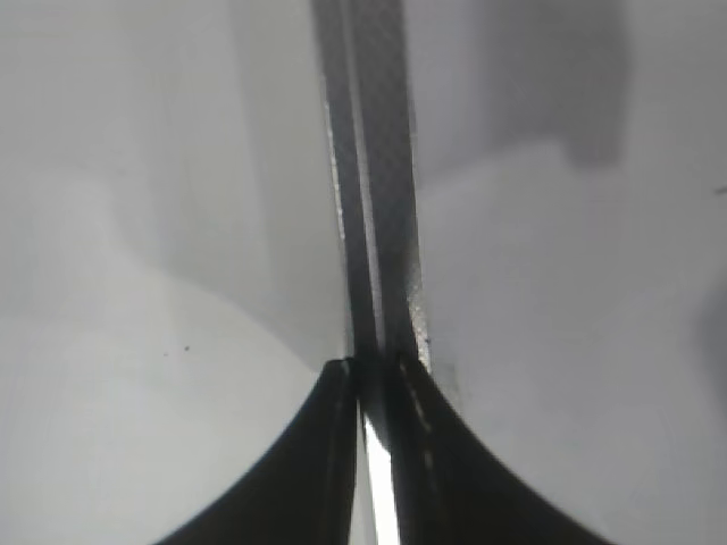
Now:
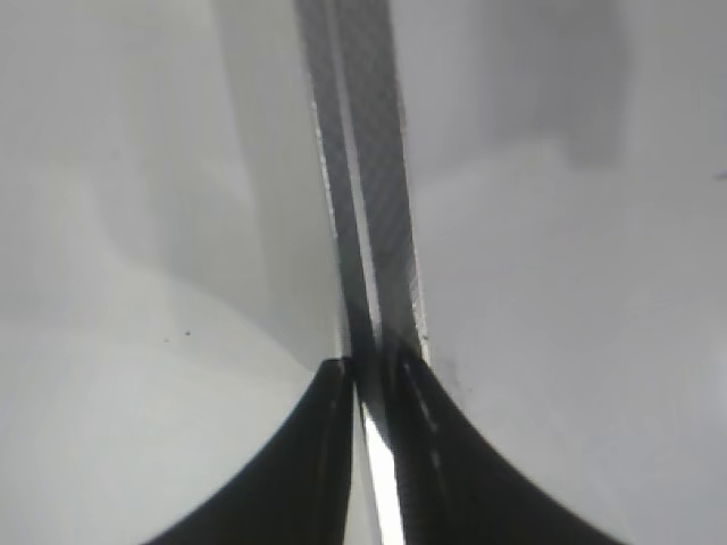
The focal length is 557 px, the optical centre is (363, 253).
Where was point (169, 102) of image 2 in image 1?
[174, 121]
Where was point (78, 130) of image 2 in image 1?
[84, 146]
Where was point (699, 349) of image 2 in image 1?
[688, 370]
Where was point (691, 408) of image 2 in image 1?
[680, 428]
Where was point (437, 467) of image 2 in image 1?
on the gripper
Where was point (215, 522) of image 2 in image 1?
on the gripper
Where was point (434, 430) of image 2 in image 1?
on the gripper
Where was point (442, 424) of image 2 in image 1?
on the gripper
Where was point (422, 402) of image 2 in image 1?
on the gripper
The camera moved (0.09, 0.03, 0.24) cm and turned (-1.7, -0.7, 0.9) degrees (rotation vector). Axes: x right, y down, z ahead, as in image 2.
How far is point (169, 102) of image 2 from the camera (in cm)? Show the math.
In image 1: (174, 121)
Lens distortion: small
Without the rotation = (174, 121) rotated by (1.7, 0.7, -0.9) degrees = (178, 107)
Shift in x = 178 - 169 = 9 px, too small to triangulate
Estimated depth: about 11.7 cm
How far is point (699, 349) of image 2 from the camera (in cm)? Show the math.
In image 1: (688, 370)
Lens distortion: small
Without the rotation = (688, 370) rotated by (1.7, 0.7, -0.9) degrees = (697, 348)
Shift in x = 697 - 699 = -2 px, too small to triangulate
Estimated depth: about 14.5 cm
